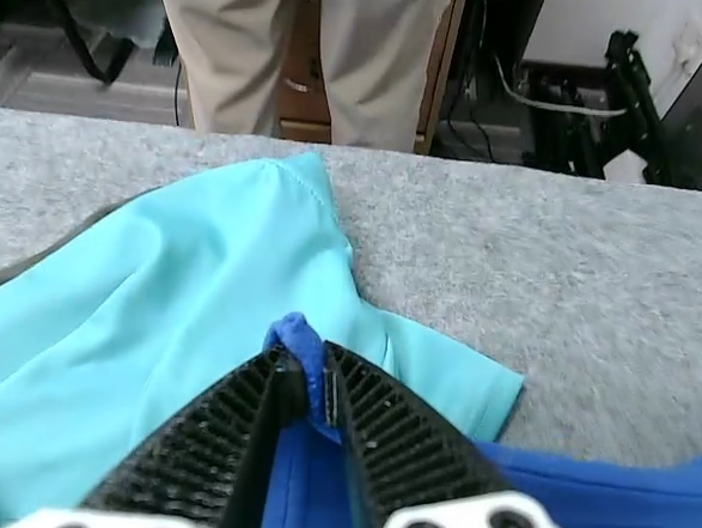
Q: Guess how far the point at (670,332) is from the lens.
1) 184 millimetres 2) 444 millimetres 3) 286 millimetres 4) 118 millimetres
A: 3
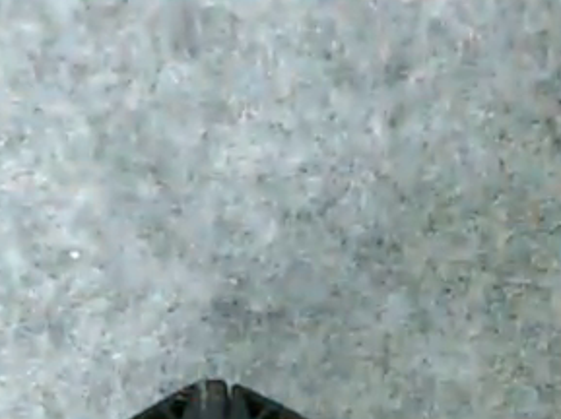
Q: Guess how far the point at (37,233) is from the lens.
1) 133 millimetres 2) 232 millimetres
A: 1
